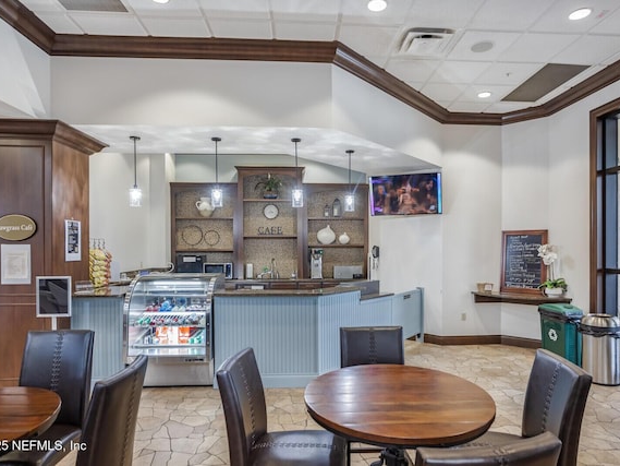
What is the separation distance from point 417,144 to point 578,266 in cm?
259

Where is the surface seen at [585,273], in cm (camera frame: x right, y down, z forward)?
(347, 51, 476)

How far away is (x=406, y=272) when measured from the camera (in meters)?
5.95

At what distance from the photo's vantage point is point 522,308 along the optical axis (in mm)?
5490

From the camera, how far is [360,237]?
286 inches

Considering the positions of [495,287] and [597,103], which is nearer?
[597,103]

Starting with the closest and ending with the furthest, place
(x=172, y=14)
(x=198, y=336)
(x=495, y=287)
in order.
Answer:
(x=172, y=14) < (x=198, y=336) < (x=495, y=287)

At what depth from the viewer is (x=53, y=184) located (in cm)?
367

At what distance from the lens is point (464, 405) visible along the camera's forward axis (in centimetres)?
190

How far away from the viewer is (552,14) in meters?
3.23

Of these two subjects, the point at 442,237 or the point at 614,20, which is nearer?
the point at 614,20

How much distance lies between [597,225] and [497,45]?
252 centimetres

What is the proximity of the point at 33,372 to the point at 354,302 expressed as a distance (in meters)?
3.04

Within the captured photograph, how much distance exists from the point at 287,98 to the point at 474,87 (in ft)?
8.28

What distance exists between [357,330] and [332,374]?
539 millimetres

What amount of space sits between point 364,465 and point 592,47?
4411 millimetres

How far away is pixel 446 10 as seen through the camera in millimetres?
3171

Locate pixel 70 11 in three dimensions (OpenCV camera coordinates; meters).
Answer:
(-2.00, -1.84, 3.23)

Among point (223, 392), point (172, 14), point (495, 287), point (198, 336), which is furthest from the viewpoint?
point (495, 287)

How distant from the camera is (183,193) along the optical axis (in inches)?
281

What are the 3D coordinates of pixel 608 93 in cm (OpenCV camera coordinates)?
(347, -162, 439)

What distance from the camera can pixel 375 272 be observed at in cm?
659

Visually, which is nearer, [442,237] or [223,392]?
[223,392]
